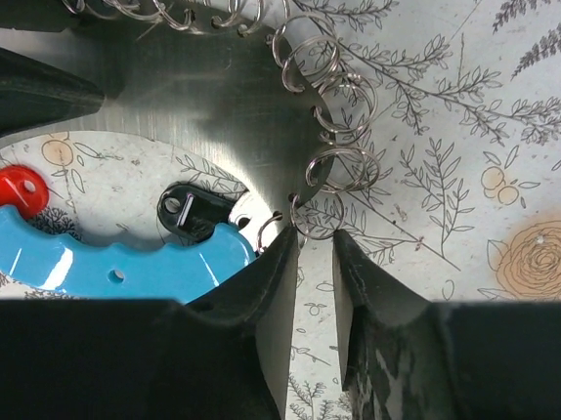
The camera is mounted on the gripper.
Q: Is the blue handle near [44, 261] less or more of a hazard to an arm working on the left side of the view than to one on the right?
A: More.
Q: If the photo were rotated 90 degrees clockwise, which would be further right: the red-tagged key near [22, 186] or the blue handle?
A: The red-tagged key.
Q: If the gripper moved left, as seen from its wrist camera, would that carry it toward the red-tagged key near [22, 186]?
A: Yes.
